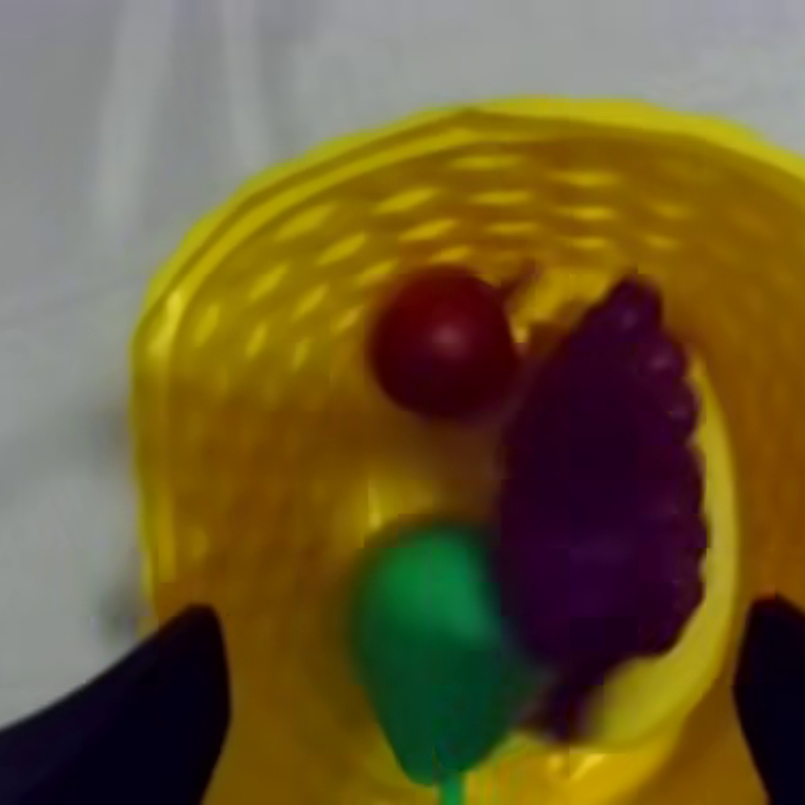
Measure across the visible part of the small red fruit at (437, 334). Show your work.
True span: about 5.1 cm
Edge pixels: (421, 270), (459, 421)
Apparent span = sqrt((459 - 421)^2 + (421 - 270)^2) = 156 px
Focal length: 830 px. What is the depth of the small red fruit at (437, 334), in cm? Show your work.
Depth = focal length * true span / apparent span = 830 * 5.1 / 156 = 27.1 cm
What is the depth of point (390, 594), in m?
0.248
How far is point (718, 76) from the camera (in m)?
0.289
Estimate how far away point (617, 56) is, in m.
0.297
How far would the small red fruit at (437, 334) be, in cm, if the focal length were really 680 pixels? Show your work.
Depth = focal length * true span / apparent span = 680 * 5.1 / 156 = 22.2 cm
